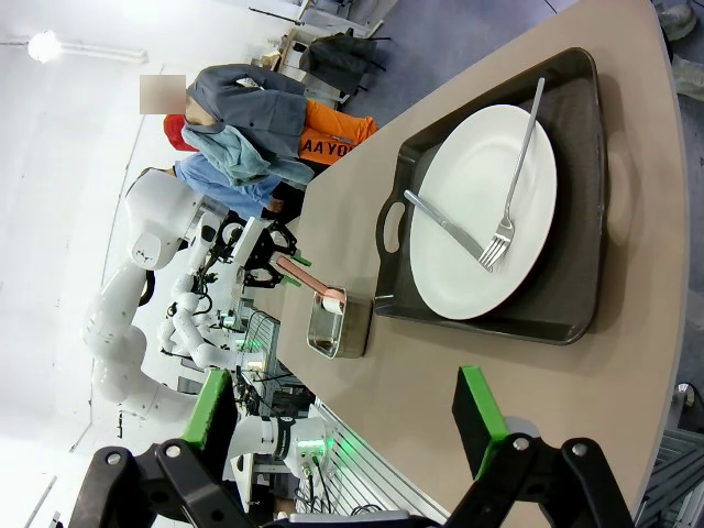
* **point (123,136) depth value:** 13.0 ft
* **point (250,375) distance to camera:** 7.3 ft
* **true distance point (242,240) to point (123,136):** 14.7 ft
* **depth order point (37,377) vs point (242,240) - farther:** point (37,377)
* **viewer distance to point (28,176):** 11.3 ft
